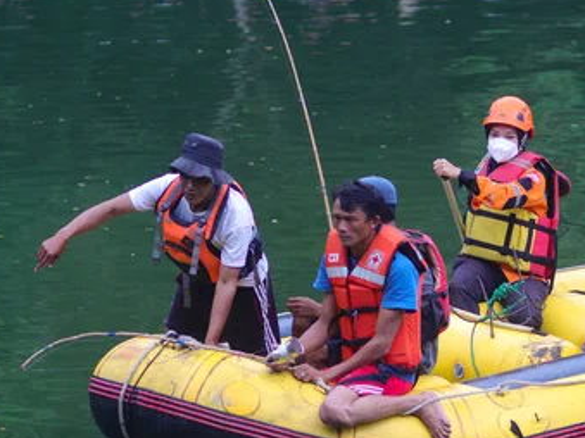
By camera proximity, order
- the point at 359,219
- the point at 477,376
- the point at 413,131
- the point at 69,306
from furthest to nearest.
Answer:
the point at 413,131 > the point at 69,306 > the point at 477,376 > the point at 359,219

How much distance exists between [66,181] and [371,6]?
43.5 feet

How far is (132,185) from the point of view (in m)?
23.0

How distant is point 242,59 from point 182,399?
18.8m

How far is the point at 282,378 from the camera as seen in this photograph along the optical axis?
13120 millimetres

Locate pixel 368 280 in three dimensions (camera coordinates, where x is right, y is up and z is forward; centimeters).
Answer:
(31, -25, 1279)

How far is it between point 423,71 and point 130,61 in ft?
12.4

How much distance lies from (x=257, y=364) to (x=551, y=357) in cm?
210

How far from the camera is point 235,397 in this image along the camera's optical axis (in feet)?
42.4

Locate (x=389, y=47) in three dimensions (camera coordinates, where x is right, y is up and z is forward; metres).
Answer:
(0.96, 1.71, 31.53)

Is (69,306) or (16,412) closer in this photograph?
(16,412)

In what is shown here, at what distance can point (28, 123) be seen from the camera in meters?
27.2

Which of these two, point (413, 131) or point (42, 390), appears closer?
point (42, 390)

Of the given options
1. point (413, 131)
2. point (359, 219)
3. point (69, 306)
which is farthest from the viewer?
point (413, 131)

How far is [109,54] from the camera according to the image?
32708mm

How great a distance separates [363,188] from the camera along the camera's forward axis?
12.5 metres

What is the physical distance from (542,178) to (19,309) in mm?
3863

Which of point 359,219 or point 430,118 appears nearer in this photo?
point 359,219

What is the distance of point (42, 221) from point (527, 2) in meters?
14.8

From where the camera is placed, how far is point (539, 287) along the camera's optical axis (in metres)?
15.7

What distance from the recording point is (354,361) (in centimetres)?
1297

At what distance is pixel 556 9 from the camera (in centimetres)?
3443

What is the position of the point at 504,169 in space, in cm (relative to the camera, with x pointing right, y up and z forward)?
(106, 24, 1570)
